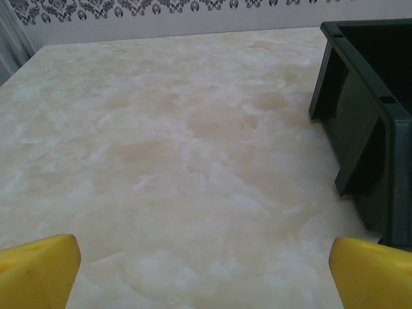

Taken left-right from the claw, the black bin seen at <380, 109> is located 9.0 cm to the right.
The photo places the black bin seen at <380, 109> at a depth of 12.8 cm.
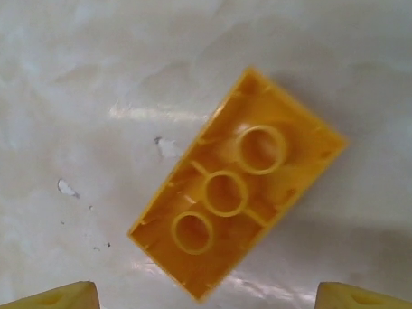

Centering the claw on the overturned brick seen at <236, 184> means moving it 0.9 cm to the right and 2.3 cm up.
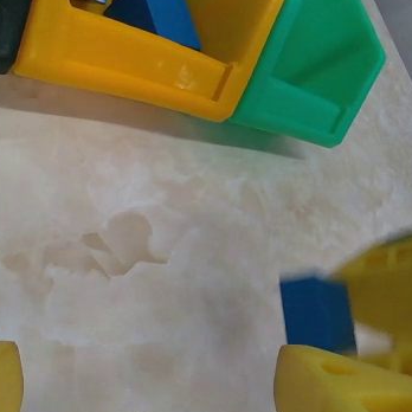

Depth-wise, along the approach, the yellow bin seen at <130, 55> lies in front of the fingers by 12.9 cm.
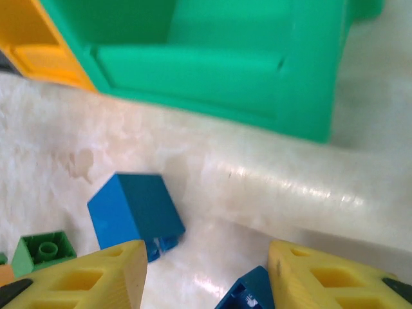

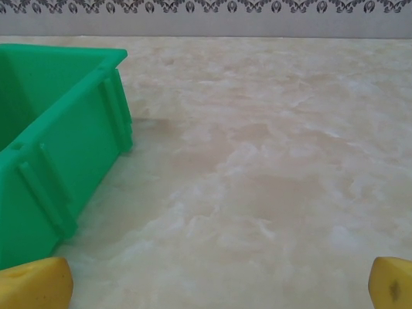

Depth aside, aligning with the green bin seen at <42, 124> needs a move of 9.7 cm to the left and 1.7 cm up.
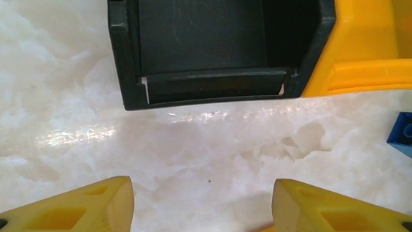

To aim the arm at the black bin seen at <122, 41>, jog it 4.0 cm to the left and 2.9 cm up.
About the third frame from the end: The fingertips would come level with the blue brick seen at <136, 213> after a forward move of 2.9 cm.
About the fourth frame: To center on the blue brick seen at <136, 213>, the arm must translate left.
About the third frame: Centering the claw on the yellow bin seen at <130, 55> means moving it 0.8 cm to the left and 4.0 cm up.
